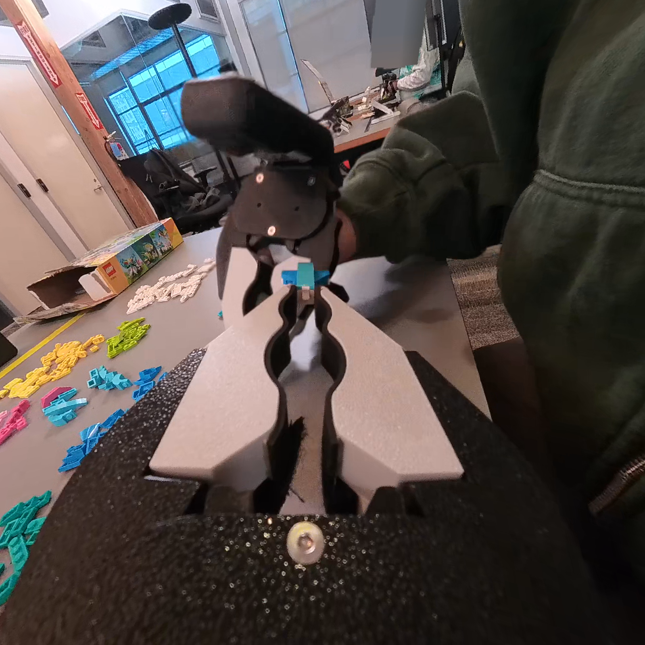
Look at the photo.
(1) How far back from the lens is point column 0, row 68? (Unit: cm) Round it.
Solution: 337 centimetres
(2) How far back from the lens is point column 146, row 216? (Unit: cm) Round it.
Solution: 340 centimetres
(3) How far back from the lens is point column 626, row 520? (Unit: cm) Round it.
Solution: 14 centimetres
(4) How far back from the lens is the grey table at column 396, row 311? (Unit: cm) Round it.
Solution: 28 centimetres
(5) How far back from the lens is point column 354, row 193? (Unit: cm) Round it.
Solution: 25 centimetres
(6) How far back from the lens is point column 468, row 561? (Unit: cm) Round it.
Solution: 5 centimetres
